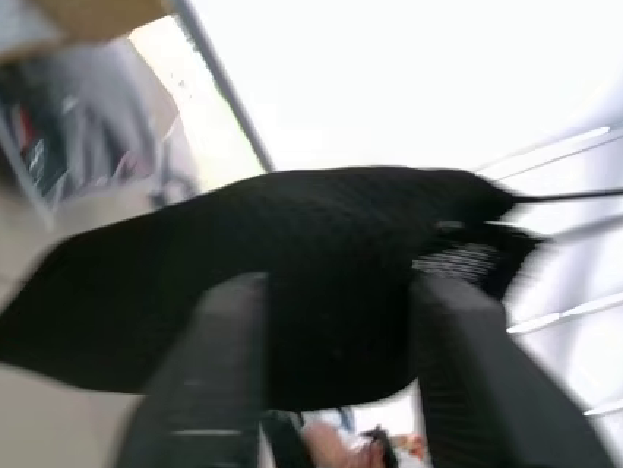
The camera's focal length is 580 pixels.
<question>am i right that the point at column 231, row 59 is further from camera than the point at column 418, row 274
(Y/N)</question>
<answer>Y</answer>
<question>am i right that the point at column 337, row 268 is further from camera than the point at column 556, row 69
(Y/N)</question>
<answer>N</answer>
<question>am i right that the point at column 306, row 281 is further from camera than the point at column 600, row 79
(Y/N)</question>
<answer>N</answer>
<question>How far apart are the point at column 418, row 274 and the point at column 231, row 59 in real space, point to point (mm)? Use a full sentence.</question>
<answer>The distance from the point at column 418, row 274 to the point at column 231, row 59 is 892 mm.</answer>
